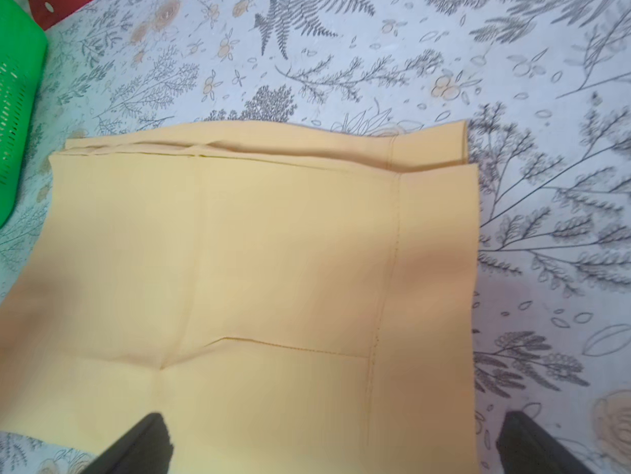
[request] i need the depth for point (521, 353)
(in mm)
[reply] 146 millimetres
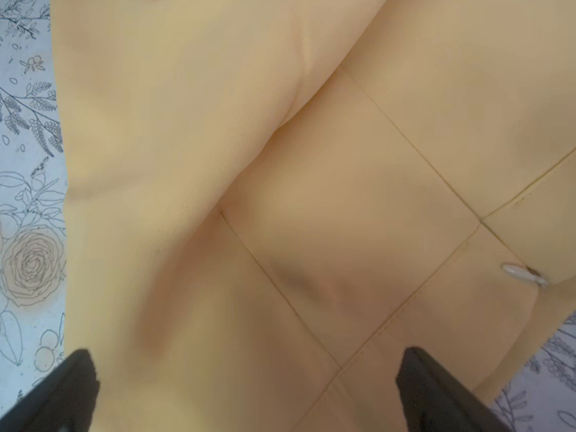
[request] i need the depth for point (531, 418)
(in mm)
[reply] 159 millimetres
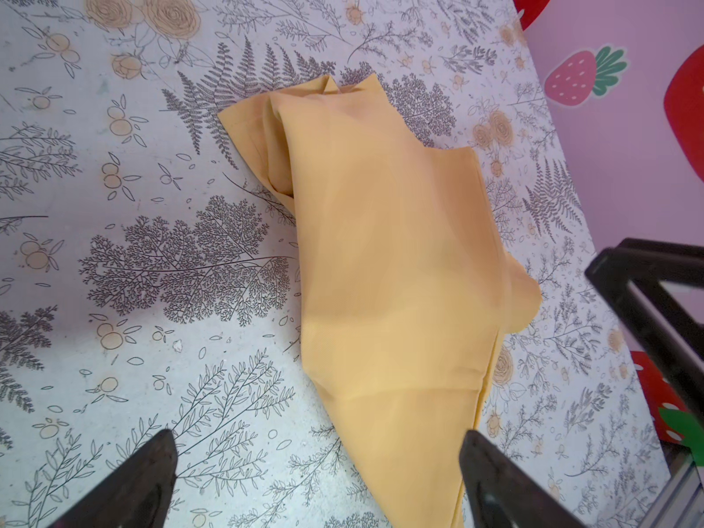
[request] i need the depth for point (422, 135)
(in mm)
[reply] 311 millimetres
